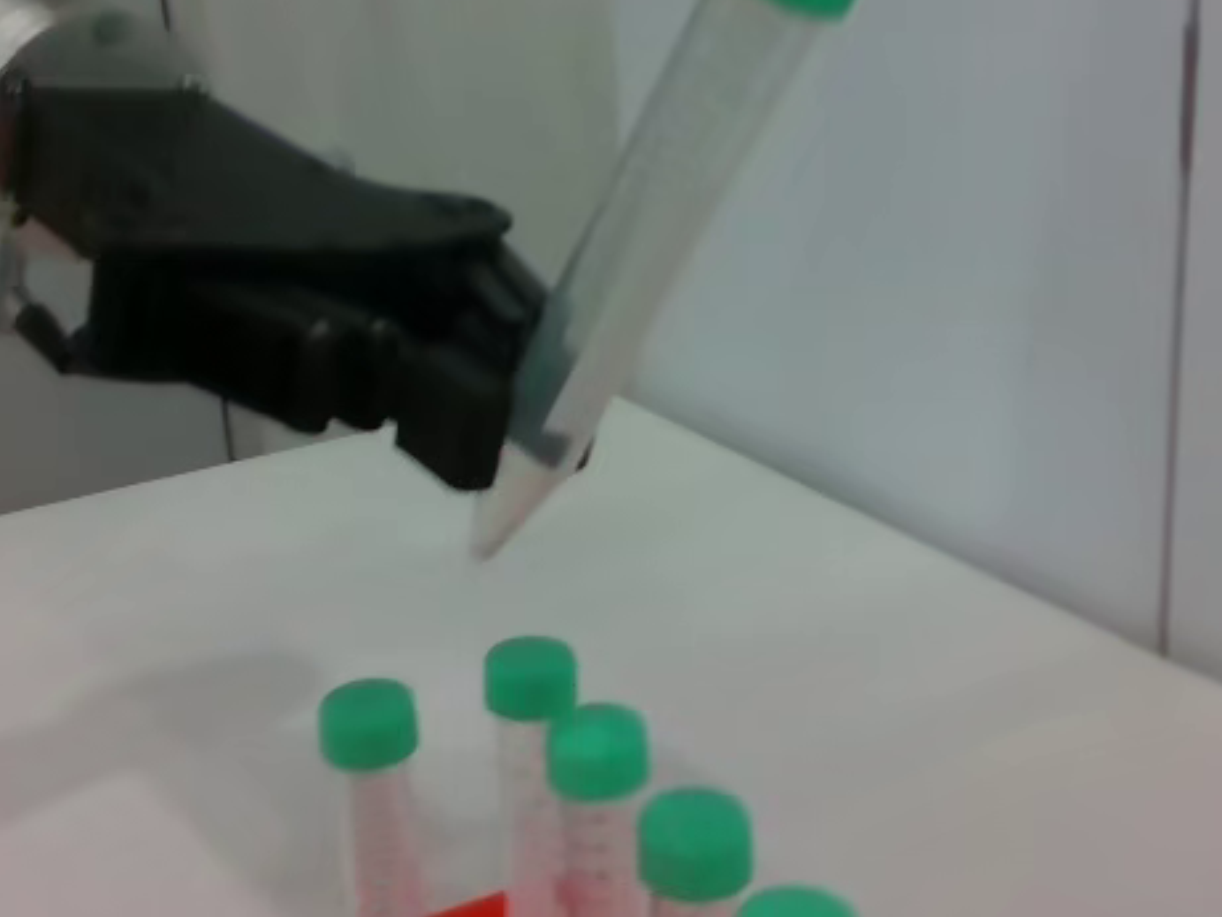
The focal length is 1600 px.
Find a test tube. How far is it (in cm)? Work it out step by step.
Pixel: (693, 830)
Opposite edges: (642, 875), (751, 875)
Size in pixels = 751 − 642 = 109 px
Actual size ≈ 1.8 cm
Depth = focal length × actual size ÷ size in pixels = 1600 × 1.8 ÷ 109 = 26.4 cm
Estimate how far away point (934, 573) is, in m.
0.679
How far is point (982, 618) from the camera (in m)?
0.635
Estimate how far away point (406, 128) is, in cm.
149.0
